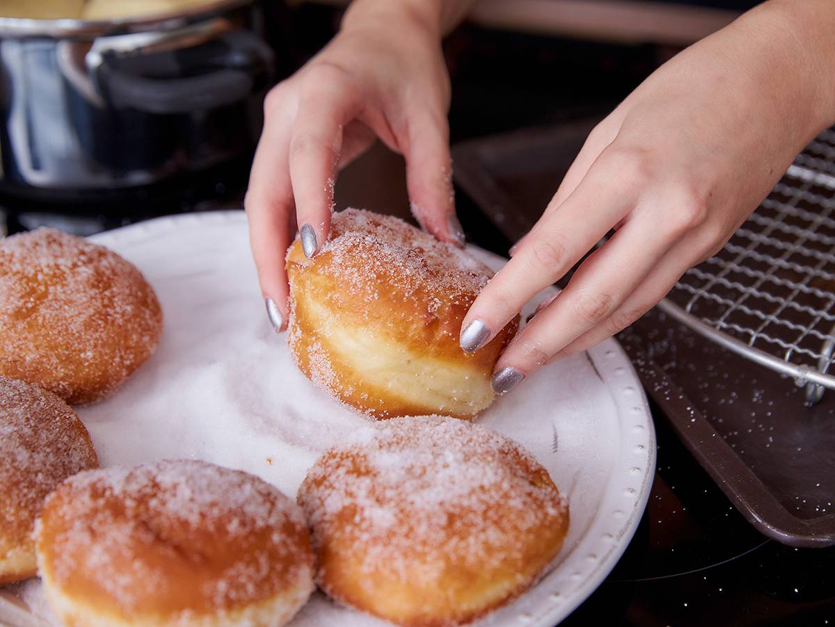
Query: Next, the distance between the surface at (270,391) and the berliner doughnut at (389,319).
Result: Around 2.4 in.
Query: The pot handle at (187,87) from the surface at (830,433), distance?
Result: Around 12.2 in.
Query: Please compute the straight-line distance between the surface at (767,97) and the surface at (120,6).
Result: Around 12.1 in.
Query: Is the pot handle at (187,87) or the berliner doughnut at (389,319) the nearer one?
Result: The berliner doughnut.
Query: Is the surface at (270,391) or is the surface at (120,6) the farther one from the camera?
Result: The surface at (120,6).
